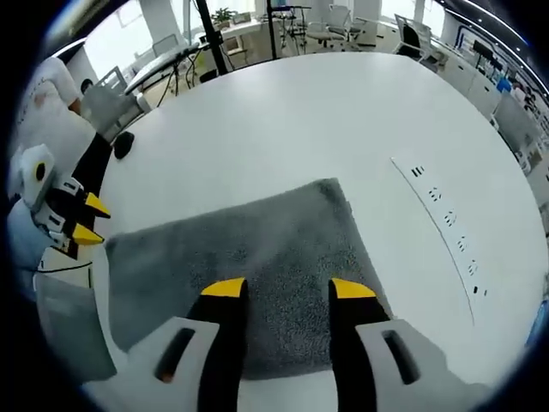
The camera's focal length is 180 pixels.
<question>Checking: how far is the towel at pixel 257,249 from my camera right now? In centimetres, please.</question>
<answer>17.6 centimetres.</answer>
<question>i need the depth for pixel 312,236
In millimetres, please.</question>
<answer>172 millimetres.</answer>
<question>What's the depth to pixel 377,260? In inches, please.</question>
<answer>6.4 inches.</answer>
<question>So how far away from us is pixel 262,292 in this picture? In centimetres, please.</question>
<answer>15.1 centimetres.</answer>
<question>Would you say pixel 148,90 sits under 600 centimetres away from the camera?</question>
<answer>Yes.</answer>
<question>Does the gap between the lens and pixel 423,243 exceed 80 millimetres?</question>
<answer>Yes.</answer>
